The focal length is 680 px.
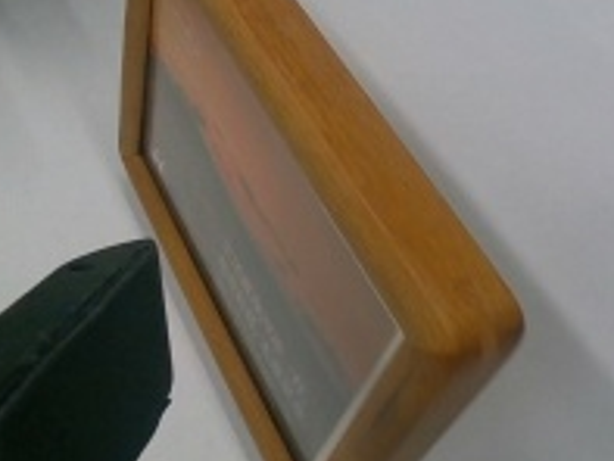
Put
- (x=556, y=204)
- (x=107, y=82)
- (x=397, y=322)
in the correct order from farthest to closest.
(x=107, y=82) > (x=556, y=204) > (x=397, y=322)

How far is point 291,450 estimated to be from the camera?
0.21 meters

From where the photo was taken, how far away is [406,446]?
15.4 centimetres

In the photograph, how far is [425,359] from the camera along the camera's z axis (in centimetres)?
12.8

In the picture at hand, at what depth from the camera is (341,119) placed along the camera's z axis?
0.15m

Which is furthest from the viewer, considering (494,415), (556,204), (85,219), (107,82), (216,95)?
(107,82)

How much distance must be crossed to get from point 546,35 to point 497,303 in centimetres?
21.0

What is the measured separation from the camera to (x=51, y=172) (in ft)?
0.98

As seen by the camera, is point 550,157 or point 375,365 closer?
point 375,365

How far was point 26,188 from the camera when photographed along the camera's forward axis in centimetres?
29.8

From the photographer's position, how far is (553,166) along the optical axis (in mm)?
264

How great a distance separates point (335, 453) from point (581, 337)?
0.11 m

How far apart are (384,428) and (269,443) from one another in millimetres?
73

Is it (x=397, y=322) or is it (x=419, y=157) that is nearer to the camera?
(x=397, y=322)

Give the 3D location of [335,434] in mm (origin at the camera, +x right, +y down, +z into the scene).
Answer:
(8, 52, 174)

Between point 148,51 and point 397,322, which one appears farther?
point 148,51

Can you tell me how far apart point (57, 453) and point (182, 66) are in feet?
0.52

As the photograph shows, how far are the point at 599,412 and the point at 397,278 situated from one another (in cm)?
13.0

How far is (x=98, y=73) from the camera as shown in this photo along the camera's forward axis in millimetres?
322

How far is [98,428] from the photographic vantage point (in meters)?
0.08

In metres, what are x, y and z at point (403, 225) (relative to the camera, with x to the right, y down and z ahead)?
(0.020, -0.001, 0.136)

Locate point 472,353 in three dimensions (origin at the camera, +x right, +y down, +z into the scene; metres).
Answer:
(0.031, 0.023, 0.124)
